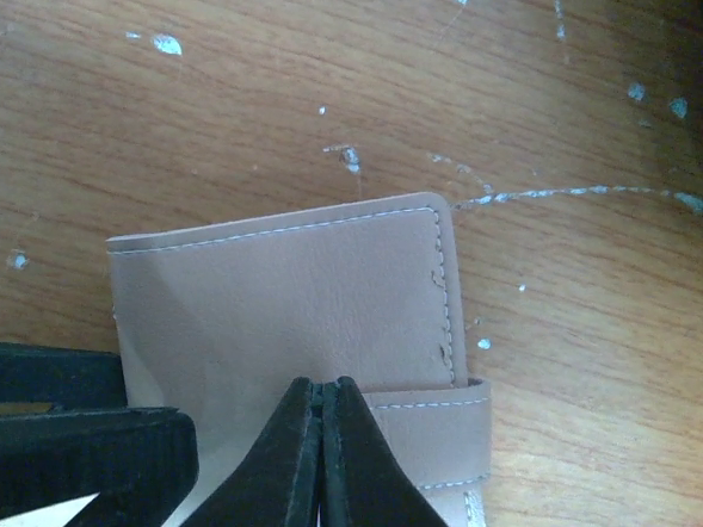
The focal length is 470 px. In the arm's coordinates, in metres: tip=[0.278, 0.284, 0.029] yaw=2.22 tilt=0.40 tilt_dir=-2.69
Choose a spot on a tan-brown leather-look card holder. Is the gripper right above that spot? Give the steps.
Tan-brown leather-look card holder: pixel (327, 293)
Where the gripper would land: (321, 363)
Gap right in the image ≈ 0.001 m
Gap up in the image ≈ 0.021 m
Image right, in the arm's axes = (cos(yaw), sin(yaw)) = (cos(2.22), sin(2.22)) = (-0.605, 0.797)
Image up, in the arm's axes = (-sin(yaw), cos(yaw)) = (-0.797, -0.605)
Move = gap right × image right + gap up × image up = 0.001 × (-0.605, 0.797) + 0.021 × (-0.797, -0.605) = (-0.017, -0.012) m
Target = tip + move = (0.278, 0.284) + (-0.017, -0.012) = (0.261, 0.272) m
Length of the move = √((-0.017)² + (-0.012)²) = 0.021 m
Lined up (within 0.02 m)? 0.021 ≥ 0.02, so no
